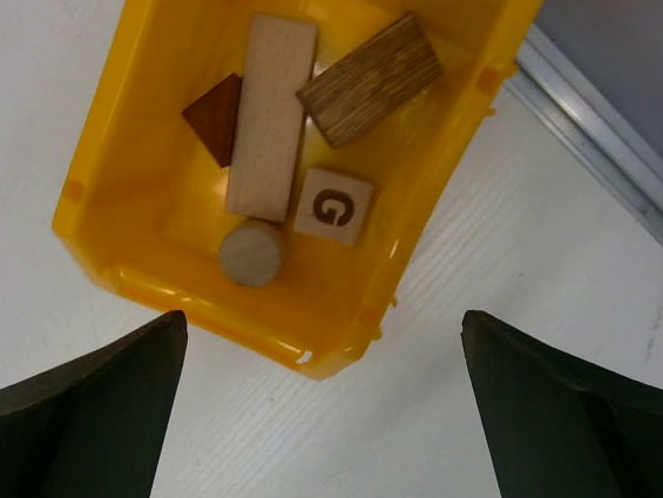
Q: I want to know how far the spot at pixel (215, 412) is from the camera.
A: 26.0 cm.
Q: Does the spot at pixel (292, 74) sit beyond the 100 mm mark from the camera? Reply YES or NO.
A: YES.
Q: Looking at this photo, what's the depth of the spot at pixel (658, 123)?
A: 23.2 cm.
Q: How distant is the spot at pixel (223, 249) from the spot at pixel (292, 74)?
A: 8.3 cm.
